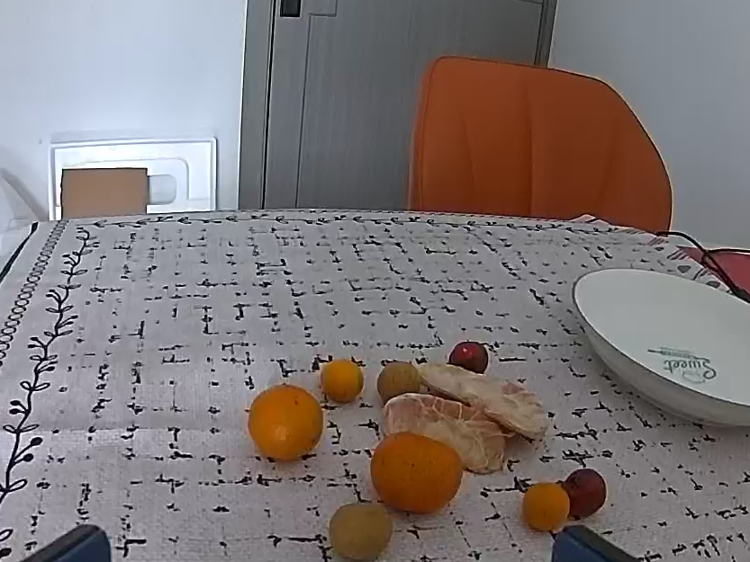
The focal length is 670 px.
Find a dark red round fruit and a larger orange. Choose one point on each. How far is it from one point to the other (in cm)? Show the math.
Dark red round fruit: pixel (583, 484), depth ≈ 31.3 cm
Larger orange: pixel (413, 471), depth ≈ 30.0 cm
Gap in the image plane ≈ 8.8 cm
Depth gap = 31.3 - 30.0 = 1.3 cm
Total distance = sqrt(gap in the image plane^2 + depth gap^2) = sqrt(8.8^2 + 1.3^2) = 8.9 cm
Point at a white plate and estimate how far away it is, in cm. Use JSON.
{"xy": [709, 358], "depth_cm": 46.8}
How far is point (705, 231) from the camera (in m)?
1.25
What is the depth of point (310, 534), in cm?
29.9
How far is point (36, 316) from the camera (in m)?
0.45
